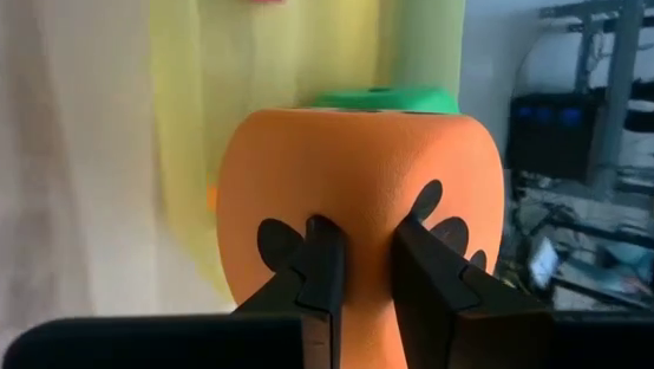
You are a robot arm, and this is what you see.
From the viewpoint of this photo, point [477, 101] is 82.4 inches away.
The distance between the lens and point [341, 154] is 3.8 inches.
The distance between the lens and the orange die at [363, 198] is 3.6 inches.
